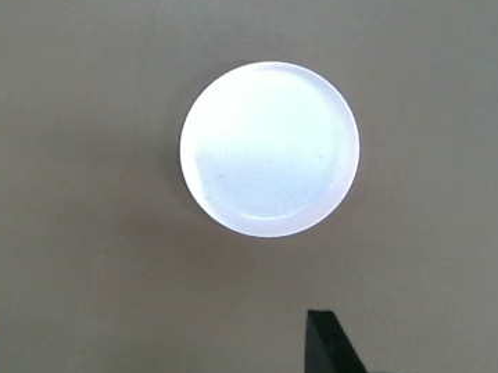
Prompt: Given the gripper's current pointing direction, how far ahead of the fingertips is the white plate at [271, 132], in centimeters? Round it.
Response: 40 centimeters

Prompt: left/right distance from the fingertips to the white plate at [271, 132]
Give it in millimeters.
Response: right 101 millimeters

